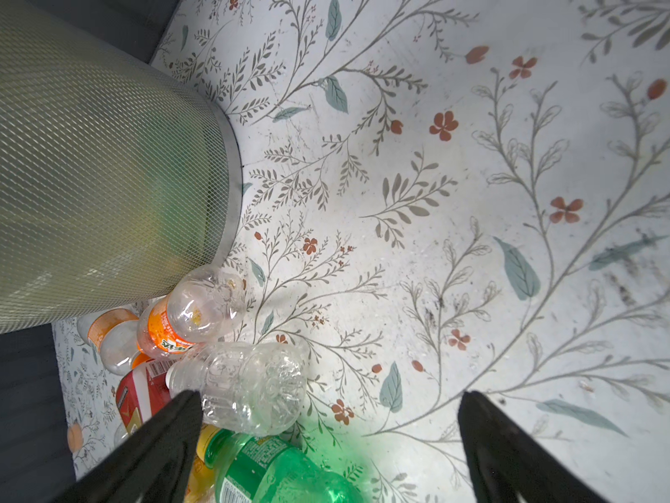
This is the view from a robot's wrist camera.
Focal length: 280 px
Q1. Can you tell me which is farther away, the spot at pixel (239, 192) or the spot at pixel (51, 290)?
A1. The spot at pixel (239, 192), by depth.

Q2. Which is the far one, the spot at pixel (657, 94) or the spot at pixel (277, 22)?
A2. the spot at pixel (277, 22)

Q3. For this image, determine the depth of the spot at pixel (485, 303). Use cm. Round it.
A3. 17 centimeters from the camera.

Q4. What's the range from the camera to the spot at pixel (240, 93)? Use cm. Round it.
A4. Looks like 28 centimeters.

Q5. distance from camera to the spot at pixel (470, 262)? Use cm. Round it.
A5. I'd say 17 centimeters.

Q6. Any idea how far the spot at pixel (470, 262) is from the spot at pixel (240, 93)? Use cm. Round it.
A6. About 26 centimeters.

